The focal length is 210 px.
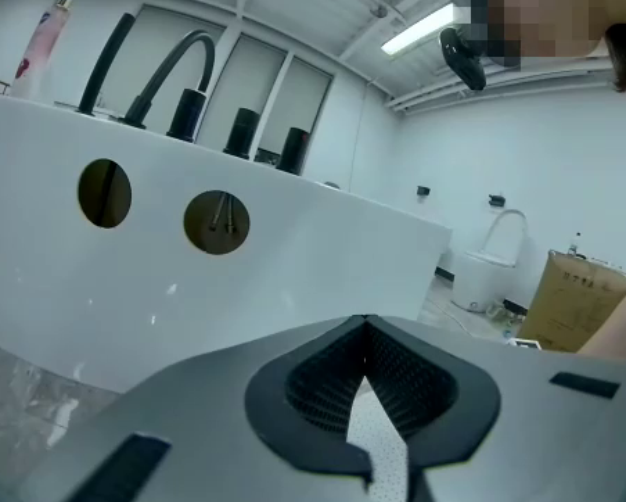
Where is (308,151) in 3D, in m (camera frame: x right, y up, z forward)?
(-0.122, 1.561, 3.124)

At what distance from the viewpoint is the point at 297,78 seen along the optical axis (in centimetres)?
270.0

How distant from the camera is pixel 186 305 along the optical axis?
14.54 inches

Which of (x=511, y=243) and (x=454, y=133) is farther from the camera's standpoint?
(x=454, y=133)

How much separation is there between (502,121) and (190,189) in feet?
10.061

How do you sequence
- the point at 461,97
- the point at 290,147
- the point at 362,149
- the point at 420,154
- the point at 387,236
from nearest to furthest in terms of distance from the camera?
1. the point at 290,147
2. the point at 387,236
3. the point at 461,97
4. the point at 420,154
5. the point at 362,149

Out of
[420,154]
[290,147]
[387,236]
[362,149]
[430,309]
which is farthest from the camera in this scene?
[362,149]

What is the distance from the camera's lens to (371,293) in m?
0.508

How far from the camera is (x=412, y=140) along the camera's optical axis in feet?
9.846

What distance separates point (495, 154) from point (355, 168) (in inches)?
88.98

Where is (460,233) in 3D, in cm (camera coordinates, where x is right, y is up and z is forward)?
(177.6, 15.8, 214.7)

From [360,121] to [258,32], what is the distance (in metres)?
2.245

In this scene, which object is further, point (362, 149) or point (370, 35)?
point (362, 149)

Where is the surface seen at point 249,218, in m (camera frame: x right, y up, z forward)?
(-0.106, 0.052, 0.353)

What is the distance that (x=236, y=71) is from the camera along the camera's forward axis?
244.2cm

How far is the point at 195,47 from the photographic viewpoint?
2.089m

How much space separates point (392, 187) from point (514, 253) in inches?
92.83

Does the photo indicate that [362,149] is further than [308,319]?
Yes

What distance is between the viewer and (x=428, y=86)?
210.3 cm

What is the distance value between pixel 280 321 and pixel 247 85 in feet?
11.398

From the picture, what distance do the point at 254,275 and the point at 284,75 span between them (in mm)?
3566

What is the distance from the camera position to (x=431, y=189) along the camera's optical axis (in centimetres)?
259.1

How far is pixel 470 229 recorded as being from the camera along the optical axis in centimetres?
202.5
